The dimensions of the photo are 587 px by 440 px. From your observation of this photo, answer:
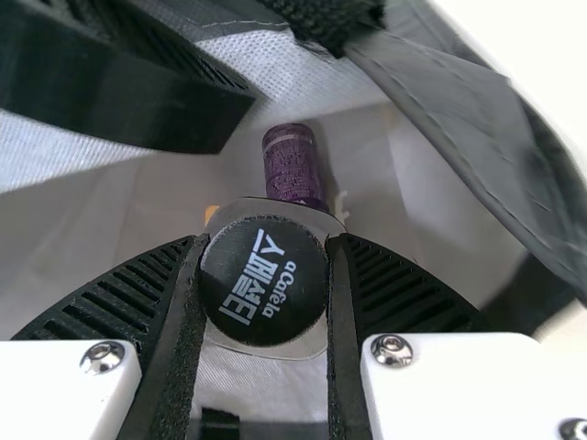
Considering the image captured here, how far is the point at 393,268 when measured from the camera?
0.10 metres

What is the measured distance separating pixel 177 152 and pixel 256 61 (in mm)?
36

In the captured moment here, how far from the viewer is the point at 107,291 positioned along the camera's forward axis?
89mm

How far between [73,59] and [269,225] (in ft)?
0.19

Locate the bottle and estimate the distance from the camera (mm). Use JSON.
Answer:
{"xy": [264, 280], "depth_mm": 101}

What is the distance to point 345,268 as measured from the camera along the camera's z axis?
0.10 m

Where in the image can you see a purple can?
(291, 165)

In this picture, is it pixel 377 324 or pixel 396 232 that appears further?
pixel 396 232

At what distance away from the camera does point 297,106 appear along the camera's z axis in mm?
117

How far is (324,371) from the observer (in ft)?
0.83

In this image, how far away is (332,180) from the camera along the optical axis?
14.39 inches

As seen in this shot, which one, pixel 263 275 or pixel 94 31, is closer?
pixel 94 31

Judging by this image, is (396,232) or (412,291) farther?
(396,232)

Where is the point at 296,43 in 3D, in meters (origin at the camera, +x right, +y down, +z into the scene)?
(0.001, -0.050, 0.102)

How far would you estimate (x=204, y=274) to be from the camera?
0.10 metres

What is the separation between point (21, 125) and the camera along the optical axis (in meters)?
0.11

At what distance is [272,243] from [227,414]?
0.527 feet

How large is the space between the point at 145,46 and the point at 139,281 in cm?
5.7

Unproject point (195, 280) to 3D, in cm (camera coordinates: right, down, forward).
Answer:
(-2.7, 1.7, 9.9)
